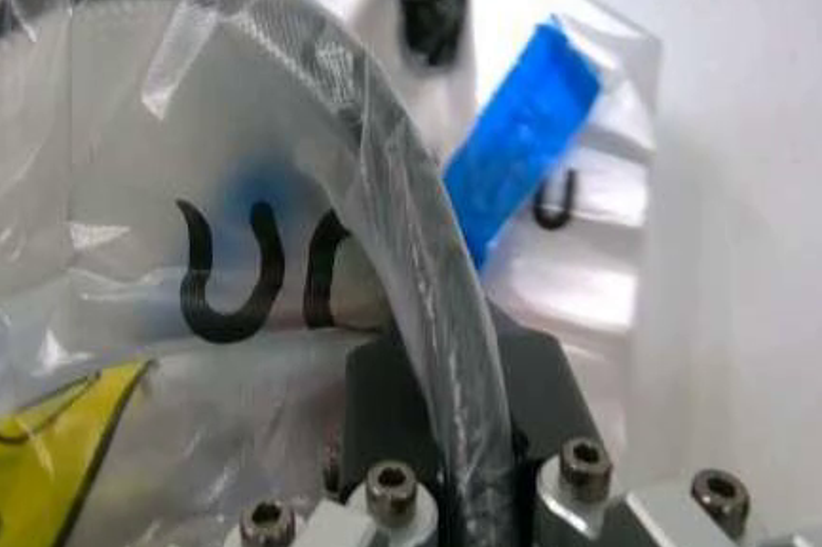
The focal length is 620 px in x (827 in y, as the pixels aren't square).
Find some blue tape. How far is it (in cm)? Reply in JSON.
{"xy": [541, 101], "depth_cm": 36.9}
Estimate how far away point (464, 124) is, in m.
0.425
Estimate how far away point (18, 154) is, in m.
0.149
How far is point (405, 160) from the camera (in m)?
0.106
